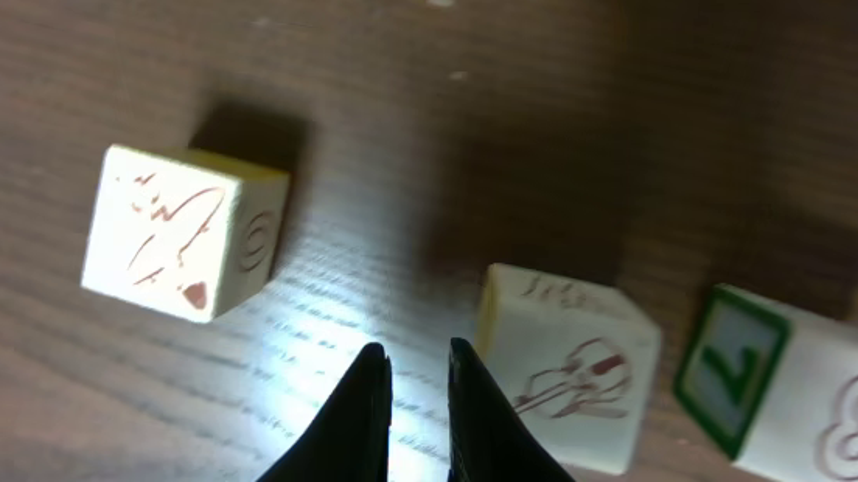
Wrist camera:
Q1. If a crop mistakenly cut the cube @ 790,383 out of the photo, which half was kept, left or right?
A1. Left.

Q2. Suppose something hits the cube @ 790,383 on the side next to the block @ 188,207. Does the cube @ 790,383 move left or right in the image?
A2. Right.

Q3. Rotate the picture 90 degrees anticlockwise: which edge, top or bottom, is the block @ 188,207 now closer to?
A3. Bottom.

